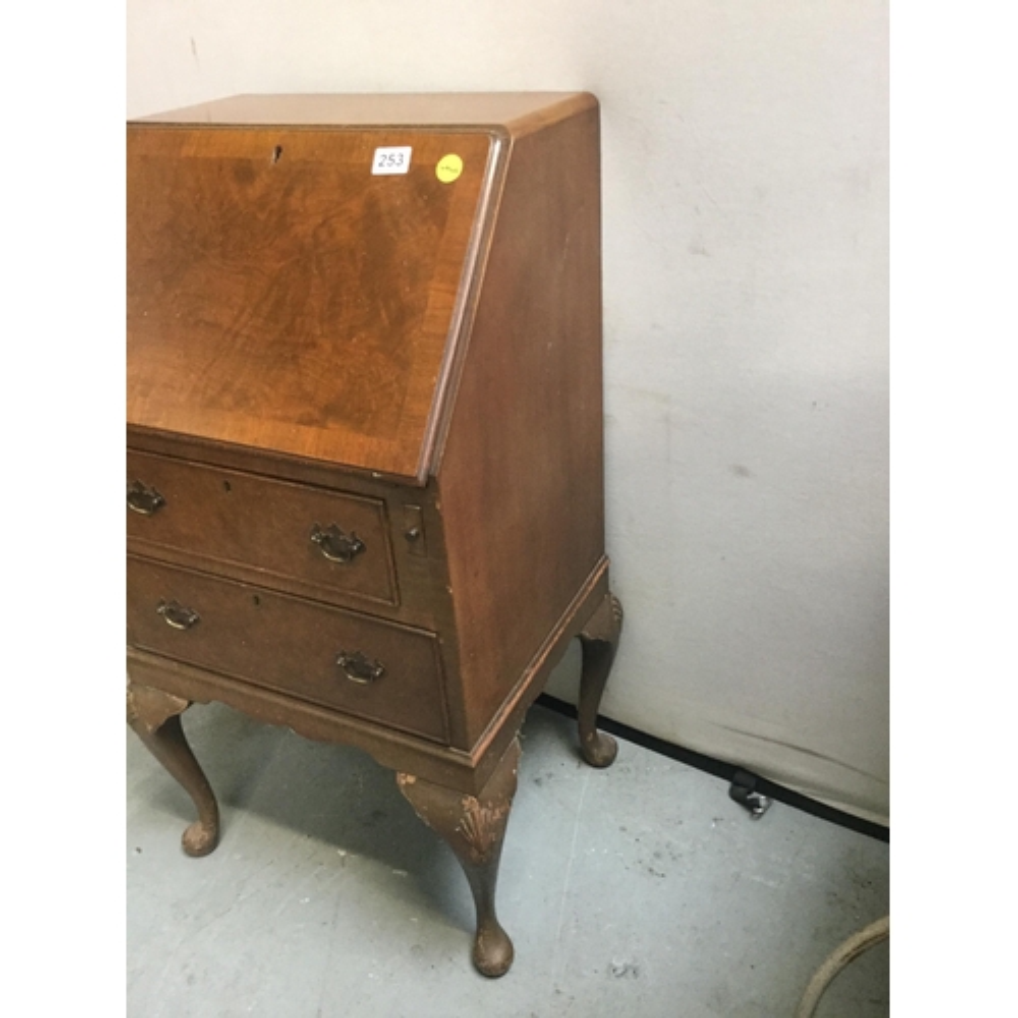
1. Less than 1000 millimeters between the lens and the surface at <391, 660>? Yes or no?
No.
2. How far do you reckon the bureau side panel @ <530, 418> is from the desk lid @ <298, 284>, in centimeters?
Roughly 31.6 centimeters.
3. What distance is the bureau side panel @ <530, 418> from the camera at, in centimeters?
It's about 175.8 centimeters away.
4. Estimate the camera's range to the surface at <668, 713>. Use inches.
88.2 inches or so.
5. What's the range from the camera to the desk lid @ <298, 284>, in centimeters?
I'd say 164.9 centimeters.
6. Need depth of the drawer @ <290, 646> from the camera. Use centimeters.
Its depth is about 181.3 centimeters.
